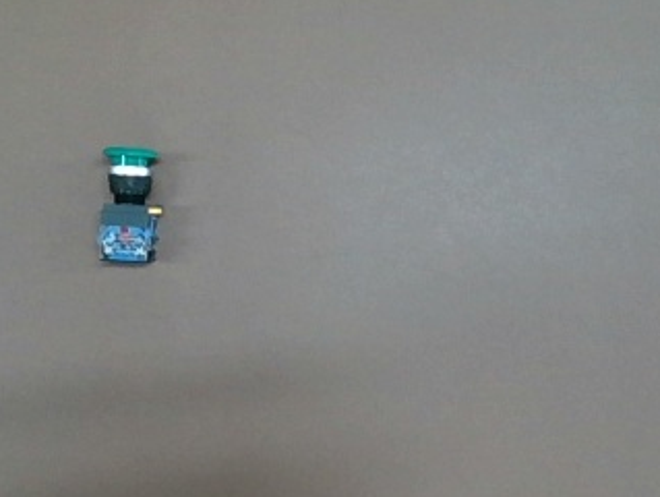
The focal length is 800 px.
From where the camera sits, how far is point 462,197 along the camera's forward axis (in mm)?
577

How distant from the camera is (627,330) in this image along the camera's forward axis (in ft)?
1.884

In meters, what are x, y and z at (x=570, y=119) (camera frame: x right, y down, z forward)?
(0.168, -0.089, 0.577)

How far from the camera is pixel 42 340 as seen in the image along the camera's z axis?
57.9 centimetres

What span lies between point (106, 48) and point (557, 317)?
1.225 ft

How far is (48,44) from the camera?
1.909 feet

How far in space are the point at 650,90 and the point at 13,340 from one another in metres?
0.489

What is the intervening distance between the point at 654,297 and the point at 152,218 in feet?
1.182

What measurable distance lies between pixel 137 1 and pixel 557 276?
0.355m

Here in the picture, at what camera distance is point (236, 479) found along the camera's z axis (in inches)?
22.69

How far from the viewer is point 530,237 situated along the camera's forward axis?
57.6cm

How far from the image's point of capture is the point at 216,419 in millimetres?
577

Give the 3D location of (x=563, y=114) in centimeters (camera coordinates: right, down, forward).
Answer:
(16.3, -9.2, 57.7)

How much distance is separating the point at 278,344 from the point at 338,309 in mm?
50

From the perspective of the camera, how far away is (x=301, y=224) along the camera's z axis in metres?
0.578

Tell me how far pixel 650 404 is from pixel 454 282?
0.168 meters

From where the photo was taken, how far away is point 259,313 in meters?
0.578

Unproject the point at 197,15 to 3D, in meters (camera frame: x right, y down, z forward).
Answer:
(-0.093, -0.162, 0.581)
